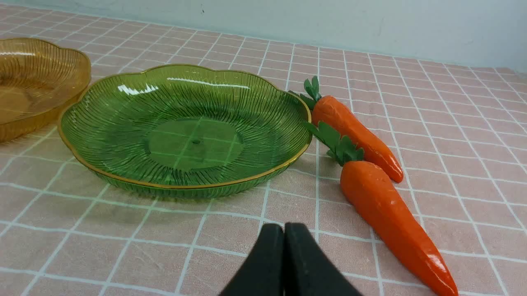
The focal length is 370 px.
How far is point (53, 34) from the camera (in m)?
0.627
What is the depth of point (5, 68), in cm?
46.8
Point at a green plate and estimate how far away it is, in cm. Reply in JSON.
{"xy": [123, 119], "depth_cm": 40.8}
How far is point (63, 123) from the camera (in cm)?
34.0
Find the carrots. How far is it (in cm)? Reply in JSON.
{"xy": [358, 131], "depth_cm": 40.5}
